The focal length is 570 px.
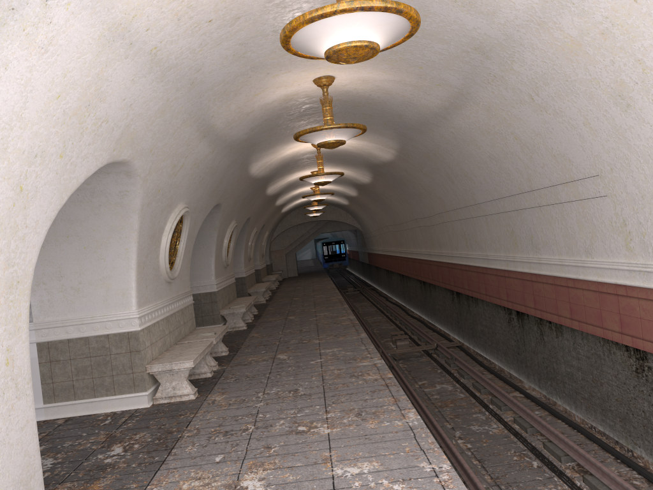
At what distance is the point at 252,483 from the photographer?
4.41 meters

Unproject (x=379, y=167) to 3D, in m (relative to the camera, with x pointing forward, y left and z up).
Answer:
(14.64, -1.36, 2.01)

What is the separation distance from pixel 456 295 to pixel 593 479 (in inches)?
319

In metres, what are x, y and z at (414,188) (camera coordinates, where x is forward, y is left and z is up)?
(14.03, -2.19, 1.40)

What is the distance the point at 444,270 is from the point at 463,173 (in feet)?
15.6

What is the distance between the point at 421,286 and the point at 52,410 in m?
12.8

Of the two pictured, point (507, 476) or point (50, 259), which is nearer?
point (507, 476)

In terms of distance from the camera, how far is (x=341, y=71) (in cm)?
741

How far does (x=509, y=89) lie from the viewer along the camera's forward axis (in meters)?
6.34

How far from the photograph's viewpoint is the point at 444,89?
24.1ft

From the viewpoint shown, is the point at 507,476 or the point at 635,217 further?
the point at 507,476

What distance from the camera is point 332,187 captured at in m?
22.3

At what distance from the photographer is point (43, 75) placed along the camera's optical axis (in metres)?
3.60

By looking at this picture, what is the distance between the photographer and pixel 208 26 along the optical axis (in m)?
4.85

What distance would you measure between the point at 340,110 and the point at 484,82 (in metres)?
3.48

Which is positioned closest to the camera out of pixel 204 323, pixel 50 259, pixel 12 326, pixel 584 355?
pixel 12 326

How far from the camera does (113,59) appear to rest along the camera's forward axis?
4.21 meters

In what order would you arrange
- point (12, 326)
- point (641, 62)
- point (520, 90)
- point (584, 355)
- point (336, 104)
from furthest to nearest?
point (336, 104)
point (584, 355)
point (520, 90)
point (641, 62)
point (12, 326)

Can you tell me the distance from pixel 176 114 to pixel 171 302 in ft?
12.0

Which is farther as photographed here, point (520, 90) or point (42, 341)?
point (42, 341)

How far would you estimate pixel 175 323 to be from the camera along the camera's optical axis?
8953 mm

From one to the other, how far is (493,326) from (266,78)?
22.5 ft

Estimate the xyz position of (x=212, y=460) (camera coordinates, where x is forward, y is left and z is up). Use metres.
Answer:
(4.99, 1.00, -1.90)
